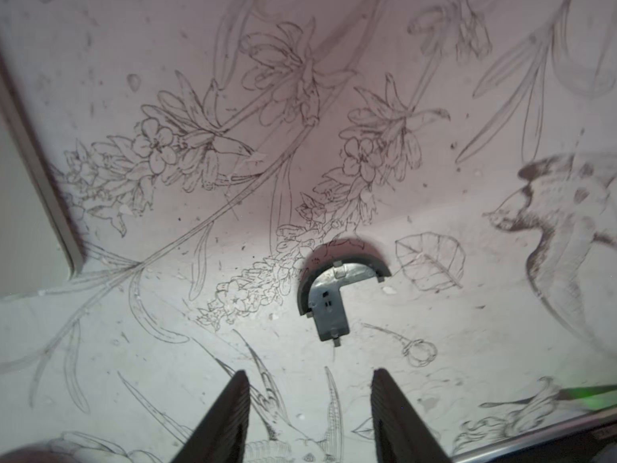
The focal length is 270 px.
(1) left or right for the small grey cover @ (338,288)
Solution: Hmm, right.
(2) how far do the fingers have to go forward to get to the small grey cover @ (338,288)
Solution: 2.5 inches or so.
